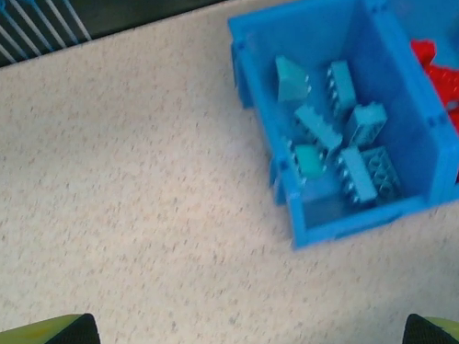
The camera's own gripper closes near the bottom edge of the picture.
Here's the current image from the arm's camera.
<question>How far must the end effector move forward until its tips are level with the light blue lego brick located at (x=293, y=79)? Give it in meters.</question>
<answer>0.379 m</answer>
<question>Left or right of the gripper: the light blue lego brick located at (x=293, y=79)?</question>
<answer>Right</answer>
